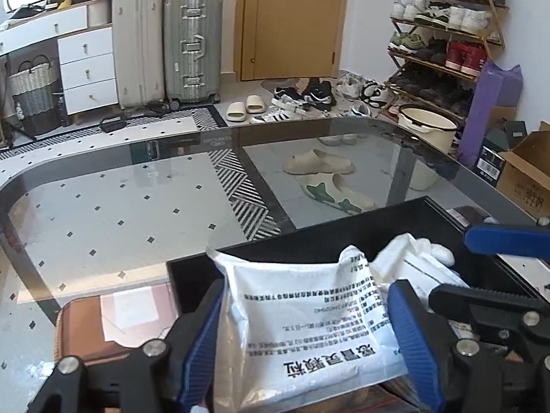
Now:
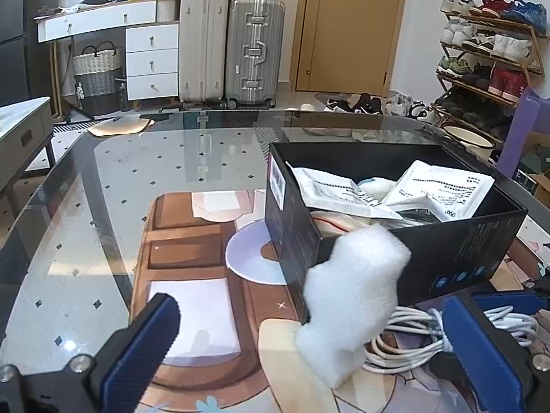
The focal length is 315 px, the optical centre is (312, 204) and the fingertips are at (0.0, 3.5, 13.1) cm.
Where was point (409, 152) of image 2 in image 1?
[388, 222]
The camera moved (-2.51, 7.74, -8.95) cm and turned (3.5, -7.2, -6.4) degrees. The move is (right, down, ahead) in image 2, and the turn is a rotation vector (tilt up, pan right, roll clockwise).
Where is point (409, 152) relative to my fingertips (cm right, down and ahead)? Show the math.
In image 1: (388, 222)
Lens distortion: small
Corrected for the turn = (388, 222) rotated by (-3.5, 7.2, 6.4) degrees = (428, 254)
Parallax in y = 254 − 152 = 102 px
Pixels from centre = 254 − 204 = 50 px
Depth = (focal length × move down − pixels from centre × move ahead) ÷ parallax = (315 × 7.74 − 50 × (-8.95)) ÷ 102 = (2438.1 − (-447.5)) ÷ 102 = 2885.6 ÷ 102 = 28.3 cm
Right of the camera ≈ 9.1 cm
Down from the camera ≈ -4.8 cm
From the fingertips = (right, down, depth) − fingertips = (9.1, -4.8, 28.3) − (0.0, 3.5, 13.1) = (9.1, -8.3, 15.2) cm
Is that point where the fingertips would close? no
